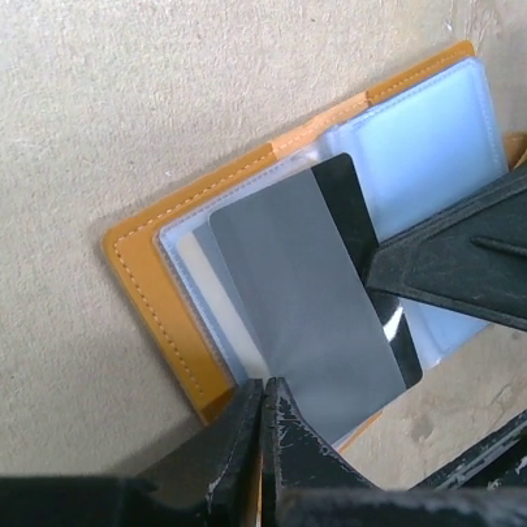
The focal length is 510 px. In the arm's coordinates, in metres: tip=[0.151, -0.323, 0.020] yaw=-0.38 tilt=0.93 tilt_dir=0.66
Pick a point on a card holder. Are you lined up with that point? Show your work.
Card holder: pixel (147, 281)
Going straight down, the gripper lands at: (246, 383)
Error right in the image ≈ -0.032 m
Error up in the image ≈ 0.032 m
Image right, in the arm's axes = (cos(yaw), sin(yaw)) = (cos(-0.38), sin(-0.38)) = (0.929, -0.371)
Image up, in the arm's axes = (-sin(yaw), cos(yaw)) = (0.371, 0.929)
Move = error right × image right + error up × image up = -0.032 × (0.929, -0.371) + 0.032 × (0.371, 0.929) = (-0.018, 0.042) m
Target = tip + move = (0.151, -0.323) + (-0.018, 0.042) = (0.133, -0.281) m
Distance to move = √((-0.018)² + 0.042²) = 0.046 m
Lined up (within 0.02 m)? 0.046 ≥ 0.02, so no
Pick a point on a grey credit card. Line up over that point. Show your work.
Grey credit card: pixel (298, 301)
Going straight down, the gripper lands at: (246, 383)
Error right in the image ≈ 0.013 m
Error up in the image ≈ 0.026 m
Image right, in the arm's axes = (cos(yaw), sin(yaw)) = (cos(-0.38), sin(-0.38)) = (0.929, -0.371)
Image up, in the arm's axes = (-sin(yaw), cos(yaw)) = (0.371, 0.929)
Move = error right × image right + error up × image up = 0.013 × (0.929, -0.371) + 0.026 × (0.371, 0.929) = (0.022, 0.019) m
Target = tip + move = (0.151, -0.323) + (0.022, 0.019) = (0.173, -0.304) m
Distance to move = √(0.022² + 0.019²) = 0.029 m
Lined up before moving (within 0.02 m)? 0.029 ≥ 0.02, so no
